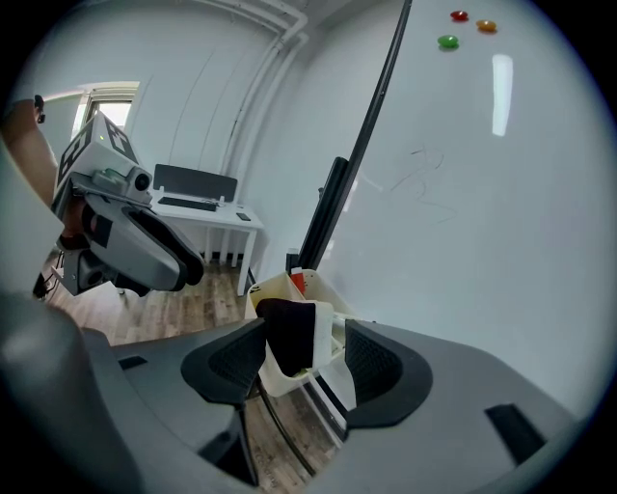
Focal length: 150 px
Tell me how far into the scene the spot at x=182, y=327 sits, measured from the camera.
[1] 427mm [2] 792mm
2
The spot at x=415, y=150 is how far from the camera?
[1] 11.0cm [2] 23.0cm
1
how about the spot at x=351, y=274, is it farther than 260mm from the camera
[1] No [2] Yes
1
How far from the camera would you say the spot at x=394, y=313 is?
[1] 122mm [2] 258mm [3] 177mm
1
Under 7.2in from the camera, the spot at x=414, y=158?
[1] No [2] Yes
2
